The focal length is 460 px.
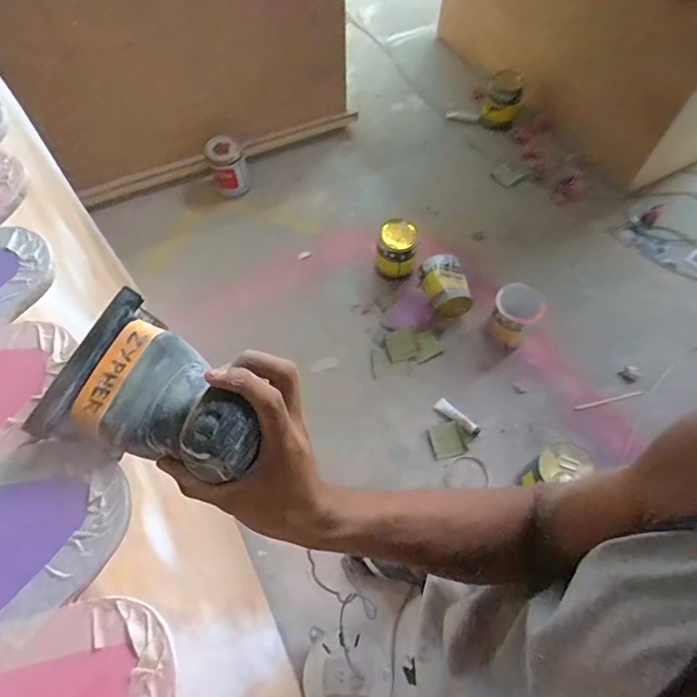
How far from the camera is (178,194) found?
2.144 metres

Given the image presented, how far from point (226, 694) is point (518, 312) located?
1.447 meters

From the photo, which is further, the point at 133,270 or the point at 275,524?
the point at 133,270

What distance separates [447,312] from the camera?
1755 millimetres

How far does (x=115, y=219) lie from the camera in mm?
2178

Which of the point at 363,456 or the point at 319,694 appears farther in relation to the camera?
the point at 363,456

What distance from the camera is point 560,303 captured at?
1.733m

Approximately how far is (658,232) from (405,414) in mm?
1520

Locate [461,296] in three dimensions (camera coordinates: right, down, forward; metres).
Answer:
(0.431, -0.200, 1.742)

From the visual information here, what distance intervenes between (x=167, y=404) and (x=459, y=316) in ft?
5.117

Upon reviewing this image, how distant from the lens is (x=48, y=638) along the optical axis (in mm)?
250

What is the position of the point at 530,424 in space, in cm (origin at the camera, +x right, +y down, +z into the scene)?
(66.3, 27.6, 166.0)

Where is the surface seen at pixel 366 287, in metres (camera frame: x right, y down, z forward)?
(0.071, -0.246, 1.840)

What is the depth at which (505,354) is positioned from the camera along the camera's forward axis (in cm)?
170.2

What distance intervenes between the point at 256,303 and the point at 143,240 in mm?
766

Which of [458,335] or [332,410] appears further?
[458,335]

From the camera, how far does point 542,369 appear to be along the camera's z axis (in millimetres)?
1740

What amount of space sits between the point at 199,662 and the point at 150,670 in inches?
17.44

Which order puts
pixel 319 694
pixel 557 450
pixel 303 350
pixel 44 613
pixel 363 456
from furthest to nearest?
1. pixel 303 350
2. pixel 363 456
3. pixel 557 450
4. pixel 319 694
5. pixel 44 613

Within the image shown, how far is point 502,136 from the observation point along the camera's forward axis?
7.443ft

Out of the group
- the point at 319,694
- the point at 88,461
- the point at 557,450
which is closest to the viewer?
the point at 88,461

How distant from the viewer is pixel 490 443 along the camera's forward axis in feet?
5.172

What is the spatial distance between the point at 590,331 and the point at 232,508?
5.787 ft
